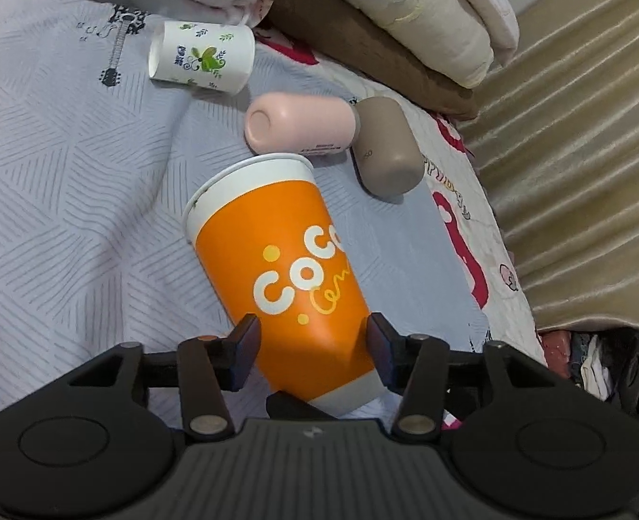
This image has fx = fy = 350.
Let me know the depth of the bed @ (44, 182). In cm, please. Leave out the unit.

16.5

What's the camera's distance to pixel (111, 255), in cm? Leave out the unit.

17.8

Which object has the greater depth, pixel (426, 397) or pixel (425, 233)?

pixel (425, 233)

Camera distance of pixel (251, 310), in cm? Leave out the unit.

16.6

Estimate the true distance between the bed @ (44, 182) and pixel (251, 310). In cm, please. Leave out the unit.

15.2

